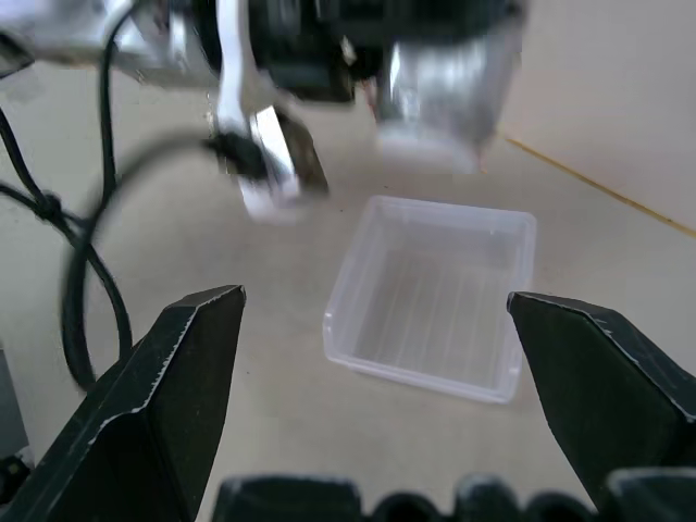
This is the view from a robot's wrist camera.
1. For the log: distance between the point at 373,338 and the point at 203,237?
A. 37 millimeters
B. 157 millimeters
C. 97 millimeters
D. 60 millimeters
B
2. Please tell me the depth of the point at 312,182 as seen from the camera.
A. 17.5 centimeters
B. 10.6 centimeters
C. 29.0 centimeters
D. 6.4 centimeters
A
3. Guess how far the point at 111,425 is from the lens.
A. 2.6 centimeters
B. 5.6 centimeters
B
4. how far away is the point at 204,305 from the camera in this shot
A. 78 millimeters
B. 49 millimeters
A
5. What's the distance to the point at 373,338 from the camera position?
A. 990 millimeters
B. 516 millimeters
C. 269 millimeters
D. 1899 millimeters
C
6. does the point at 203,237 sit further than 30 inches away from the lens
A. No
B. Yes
A
